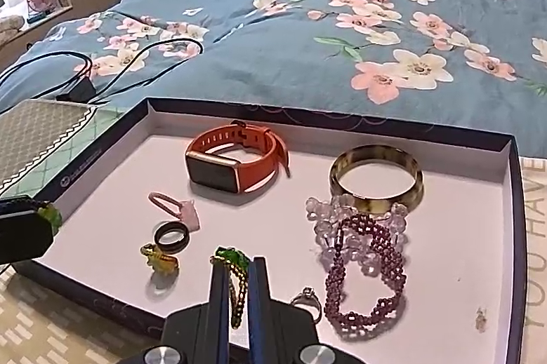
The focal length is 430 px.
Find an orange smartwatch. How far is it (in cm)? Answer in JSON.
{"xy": [218, 172], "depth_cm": 28.3}
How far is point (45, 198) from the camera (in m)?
0.282
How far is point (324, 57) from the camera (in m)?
0.545
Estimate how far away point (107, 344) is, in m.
0.210
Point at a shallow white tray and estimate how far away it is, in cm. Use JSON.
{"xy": [463, 254], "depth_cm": 21.2}
